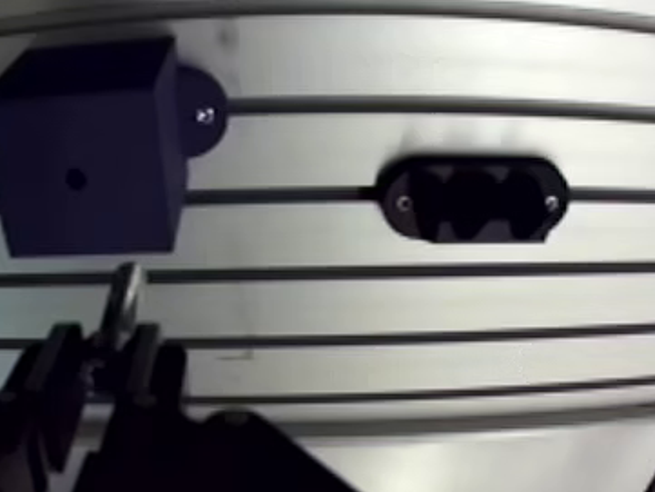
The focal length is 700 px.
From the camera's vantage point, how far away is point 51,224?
278 mm

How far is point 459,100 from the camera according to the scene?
0.34 meters

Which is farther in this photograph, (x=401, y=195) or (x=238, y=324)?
(x=238, y=324)

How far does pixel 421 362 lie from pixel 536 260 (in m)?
0.10

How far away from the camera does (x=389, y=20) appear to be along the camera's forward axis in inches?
12.27

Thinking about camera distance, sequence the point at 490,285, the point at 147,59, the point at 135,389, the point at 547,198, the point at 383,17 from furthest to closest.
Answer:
1. the point at 490,285
2. the point at 547,198
3. the point at 383,17
4. the point at 147,59
5. the point at 135,389

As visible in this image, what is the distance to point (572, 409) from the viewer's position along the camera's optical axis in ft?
1.54

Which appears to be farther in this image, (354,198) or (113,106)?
(354,198)

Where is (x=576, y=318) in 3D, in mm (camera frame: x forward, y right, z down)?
(422, 159, 44)

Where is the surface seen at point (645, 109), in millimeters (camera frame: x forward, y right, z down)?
(354, 178, -76)

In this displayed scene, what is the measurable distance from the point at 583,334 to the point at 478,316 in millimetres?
81

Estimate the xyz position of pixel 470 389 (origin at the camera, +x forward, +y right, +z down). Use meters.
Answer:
(0.455, 0.098, 0.095)

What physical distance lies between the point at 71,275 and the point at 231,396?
13.0cm

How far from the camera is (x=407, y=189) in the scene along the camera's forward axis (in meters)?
0.35

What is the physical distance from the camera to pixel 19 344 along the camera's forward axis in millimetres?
406

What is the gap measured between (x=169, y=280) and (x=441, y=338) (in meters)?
0.17

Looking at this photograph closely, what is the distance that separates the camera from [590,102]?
35.1 cm

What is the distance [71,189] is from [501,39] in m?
0.21

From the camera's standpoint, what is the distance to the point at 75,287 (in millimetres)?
383

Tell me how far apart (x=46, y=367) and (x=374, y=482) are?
0.38 m

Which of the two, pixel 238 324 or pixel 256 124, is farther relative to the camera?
pixel 238 324

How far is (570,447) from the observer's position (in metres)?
0.47

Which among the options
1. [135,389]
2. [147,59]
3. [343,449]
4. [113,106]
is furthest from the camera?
[343,449]
